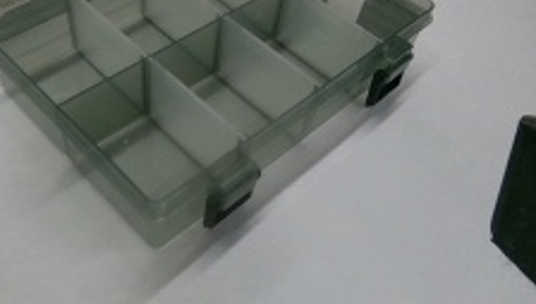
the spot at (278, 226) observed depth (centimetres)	24
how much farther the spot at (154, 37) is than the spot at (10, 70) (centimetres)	8
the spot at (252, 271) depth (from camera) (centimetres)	22
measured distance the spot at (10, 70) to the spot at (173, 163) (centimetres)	9
